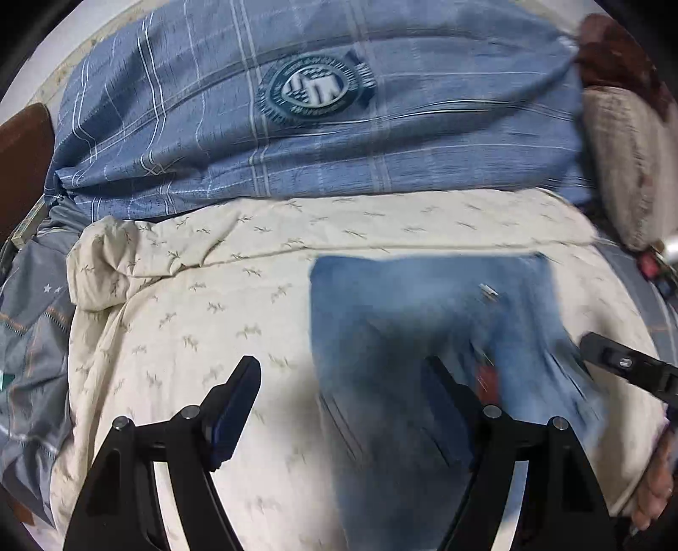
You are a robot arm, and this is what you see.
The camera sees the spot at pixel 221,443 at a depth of 6.8 centimetres.
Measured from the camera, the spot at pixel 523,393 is 11.2 centimetres away.
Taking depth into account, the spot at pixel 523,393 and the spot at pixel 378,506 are 11.1 centimetres apart.
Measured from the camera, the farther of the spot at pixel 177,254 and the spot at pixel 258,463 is the spot at pixel 177,254.
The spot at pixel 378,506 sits 11.9 centimetres from the camera.
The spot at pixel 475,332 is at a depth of 14.2 centimetres.
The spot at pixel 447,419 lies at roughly 8.1 centimetres from the camera.
